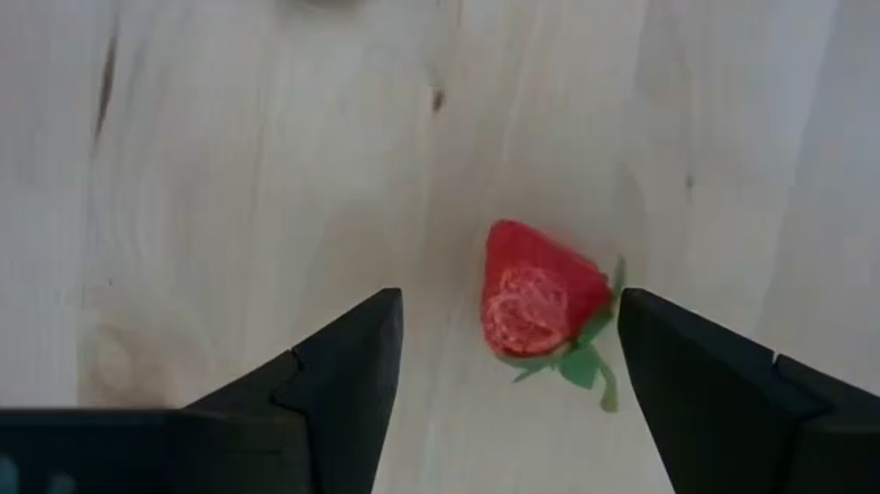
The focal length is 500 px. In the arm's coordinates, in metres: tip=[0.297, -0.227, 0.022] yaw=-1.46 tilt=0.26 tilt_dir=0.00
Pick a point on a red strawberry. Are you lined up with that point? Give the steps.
Red strawberry: at (546, 288)
Going straight down, the gripper lands at: (497, 307)
Offset right in the picture ≈ 0.010 m
Offset up in the picture ≈ 0.004 m
Picture right, in the arm's axes = (cos(yaw), sin(yaw)) = (cos(-1.46), sin(-1.46)) = (0.111, -0.994)
Picture up, in the arm's axes = (-sin(yaw), cos(yaw)) = (0.994, 0.111)
Move = offset right × picture right + offset up × picture up = 0.010 × (0.111, -0.994) + 0.004 × (0.994, 0.111) = (0.005, -0.009) m
Target = tip + move = (0.297, -0.227) + (0.005, -0.009) = (0.302, -0.236) m
Length of the move = √(0.005² + (-0.009)²) = 0.010 m
Lined up (within 0.02 m)? 0.010 < 0.02, so yes
